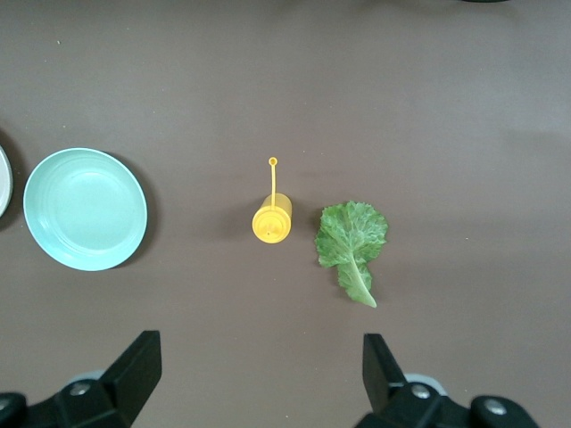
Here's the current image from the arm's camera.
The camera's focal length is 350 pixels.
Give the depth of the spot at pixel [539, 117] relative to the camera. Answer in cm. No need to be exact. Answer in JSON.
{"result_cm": 53}
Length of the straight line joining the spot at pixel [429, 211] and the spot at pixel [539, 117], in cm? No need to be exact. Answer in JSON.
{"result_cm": 22}
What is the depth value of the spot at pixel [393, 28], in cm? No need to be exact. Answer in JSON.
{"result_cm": 51}
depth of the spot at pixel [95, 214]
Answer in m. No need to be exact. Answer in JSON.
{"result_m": 0.57}
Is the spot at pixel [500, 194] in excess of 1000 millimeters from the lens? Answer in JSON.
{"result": false}
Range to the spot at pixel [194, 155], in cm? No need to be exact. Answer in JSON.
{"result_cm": 55}
